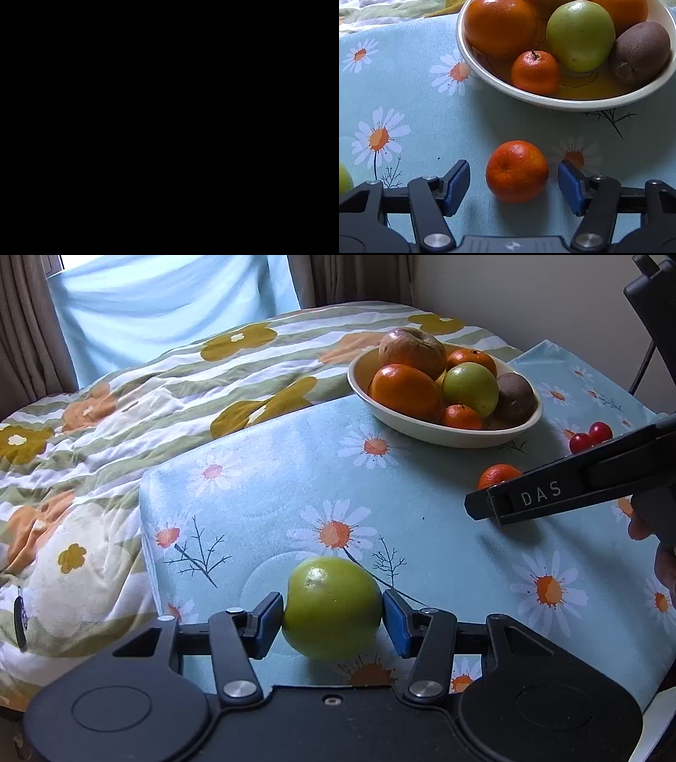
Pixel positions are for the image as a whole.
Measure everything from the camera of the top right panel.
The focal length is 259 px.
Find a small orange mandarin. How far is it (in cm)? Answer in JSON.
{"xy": [517, 171], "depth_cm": 14.4}
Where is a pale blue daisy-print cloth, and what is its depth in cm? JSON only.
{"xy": [412, 85], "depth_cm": 22.8}
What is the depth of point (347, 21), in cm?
68.0
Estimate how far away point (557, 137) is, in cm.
18.3
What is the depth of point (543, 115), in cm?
19.4
